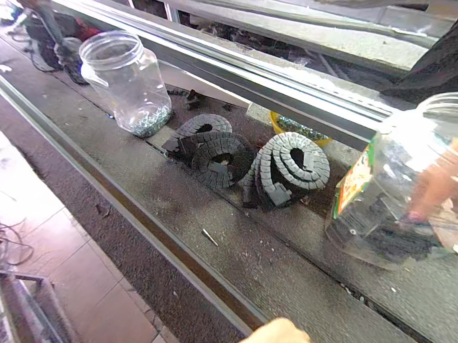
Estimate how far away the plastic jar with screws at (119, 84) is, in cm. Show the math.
Edge pixels: (96, 34), (163, 126)
Real size ≈ 31.6 cm
Apparent size = √((163 - 96)² + (126 - 34)²) = 114 px
Focal length ≈ 200 px
Distance = focal length × real size / apparent size = 200 × 31.6 / 114 = 55.4 cm
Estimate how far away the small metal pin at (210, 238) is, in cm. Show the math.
Edge pixels: (202, 229), (217, 246)
Real size ≈ 5.0 cm
Apparent size = √((217 - 202)² + (246 - 229)²) = 23 px
Distance = focal length × real size / apparent size = 200 × 5.0 / 23 = 43.5 cm
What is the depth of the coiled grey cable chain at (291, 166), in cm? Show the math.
Edge pixels: (244, 177), (330, 176)
Real size ≈ 19.2 cm
Apparent size = √((330 - 244)² + (177 - 176)²) = 86 px
Distance = focal length × real size / apparent size = 200 × 19.2 / 86 = 44.7 cm
